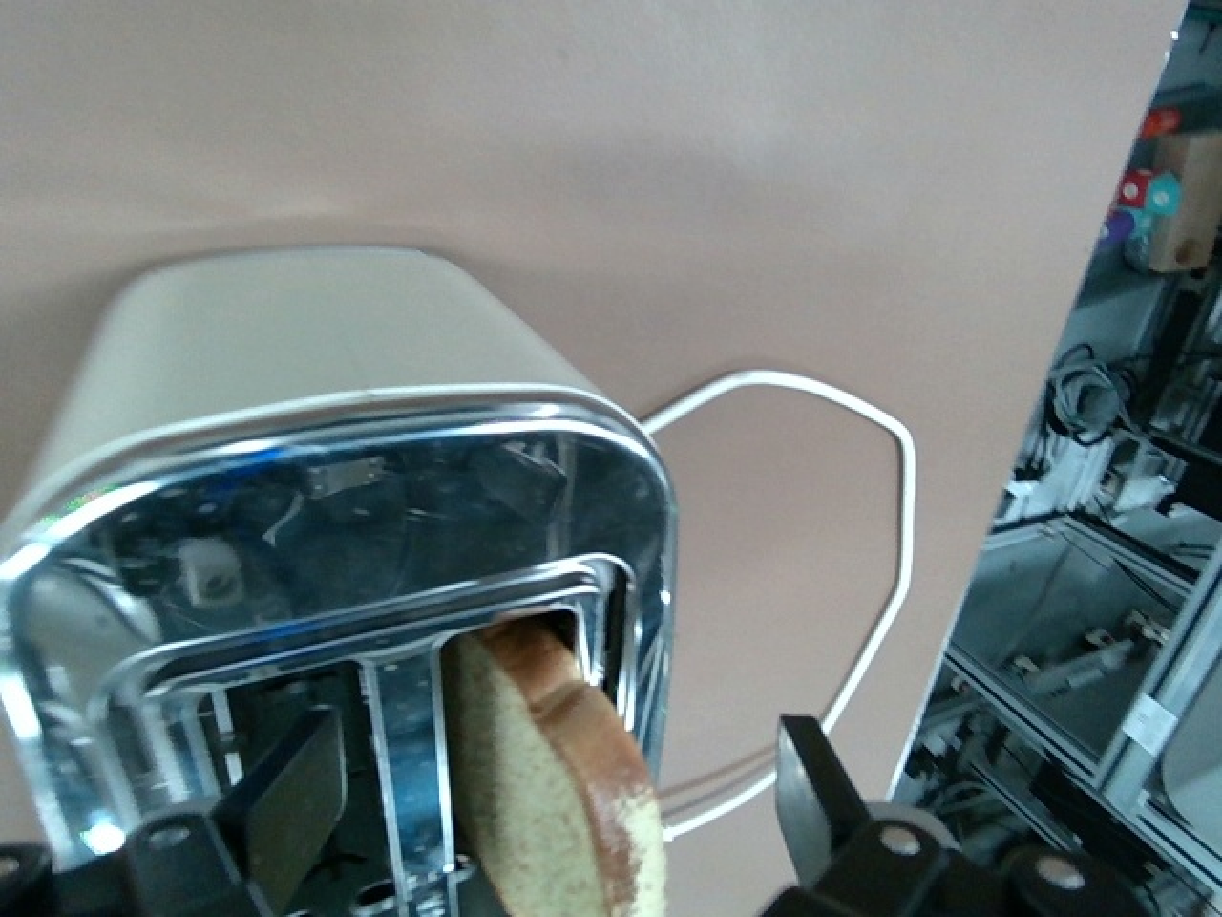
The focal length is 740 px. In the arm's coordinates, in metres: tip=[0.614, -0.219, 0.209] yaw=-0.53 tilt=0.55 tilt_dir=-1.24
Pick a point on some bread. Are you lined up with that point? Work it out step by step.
Bread: pixel (554, 791)
Going straight down, the gripper lands at: (516, 638)
Error right in the image ~ -0.002 m
Error up in the image ~ -0.027 m
Image right, in the arm's axes = (cos(yaw), sin(yaw)) = (cos(-0.53), sin(-0.53)) = (0.863, -0.506)
Image up, in the arm's axes = (-sin(yaw), cos(yaw)) = (0.506, 0.863)
Move = error right * image right + error up * image up = -0.002 * (0.863, -0.506) + (-0.027) * (0.506, 0.863) = (-0.015, -0.022) m
Goal = tip + move = (0.614, -0.219) + (-0.015, -0.022) = (0.599, -0.241) m
Length of the move = sqrt((-0.015)**2 + (-0.022)**2) = 0.027 m
Lined up (within 0.02 m)? 0.027 >= 0.02, so no
